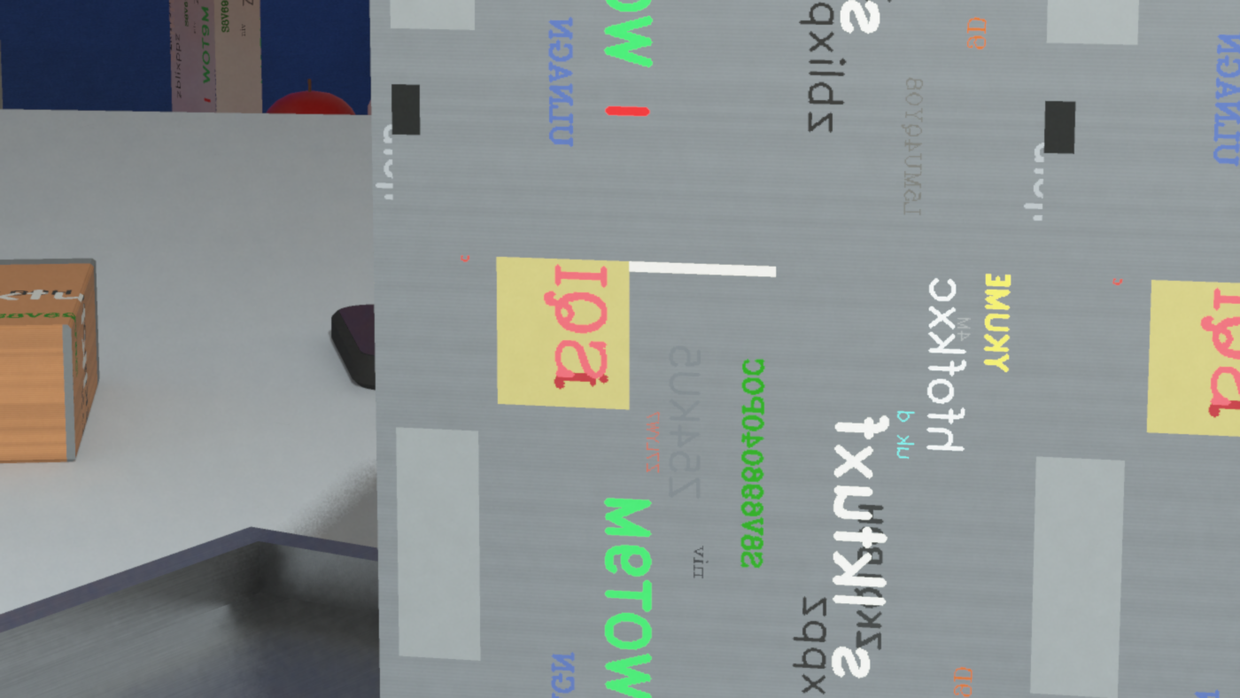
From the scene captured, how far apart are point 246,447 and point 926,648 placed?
39.5 centimetres

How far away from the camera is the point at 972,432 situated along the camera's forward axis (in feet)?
1.17

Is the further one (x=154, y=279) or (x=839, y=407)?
(x=154, y=279)

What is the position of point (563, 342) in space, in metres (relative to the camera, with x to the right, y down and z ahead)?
(-0.006, -0.001, 0.364)

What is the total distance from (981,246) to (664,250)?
0.110 feet

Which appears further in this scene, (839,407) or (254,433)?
(254,433)

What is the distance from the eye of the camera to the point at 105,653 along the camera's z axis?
0.58m

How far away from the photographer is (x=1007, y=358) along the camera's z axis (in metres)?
0.35

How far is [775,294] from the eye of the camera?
0.36m

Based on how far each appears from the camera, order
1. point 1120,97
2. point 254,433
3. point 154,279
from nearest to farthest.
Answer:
point 1120,97
point 254,433
point 154,279

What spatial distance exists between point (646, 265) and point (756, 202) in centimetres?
1.4

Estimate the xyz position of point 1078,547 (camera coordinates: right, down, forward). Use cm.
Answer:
(4.8, 2.1, 35.7)

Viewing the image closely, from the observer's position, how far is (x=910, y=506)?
1.180 feet

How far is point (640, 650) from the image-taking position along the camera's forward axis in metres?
0.37

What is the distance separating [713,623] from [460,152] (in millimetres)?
57

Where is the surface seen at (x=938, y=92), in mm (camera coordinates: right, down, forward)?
(33, -26, 350)

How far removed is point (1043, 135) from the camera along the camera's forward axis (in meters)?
0.35

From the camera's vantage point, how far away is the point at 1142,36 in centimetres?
34.5

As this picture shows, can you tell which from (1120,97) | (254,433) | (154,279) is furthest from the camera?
(154,279)

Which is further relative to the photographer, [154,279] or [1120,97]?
[154,279]

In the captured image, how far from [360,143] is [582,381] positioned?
32.96 inches

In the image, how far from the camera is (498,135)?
36.0 centimetres
